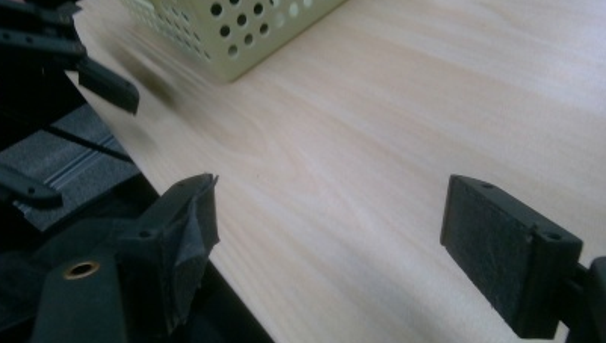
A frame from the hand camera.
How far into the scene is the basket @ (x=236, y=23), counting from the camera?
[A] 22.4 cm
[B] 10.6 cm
[A]
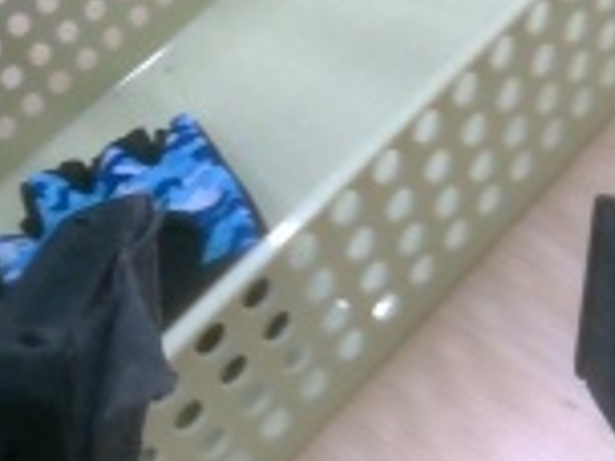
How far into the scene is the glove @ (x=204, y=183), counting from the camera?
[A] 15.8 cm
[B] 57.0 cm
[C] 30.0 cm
[C]
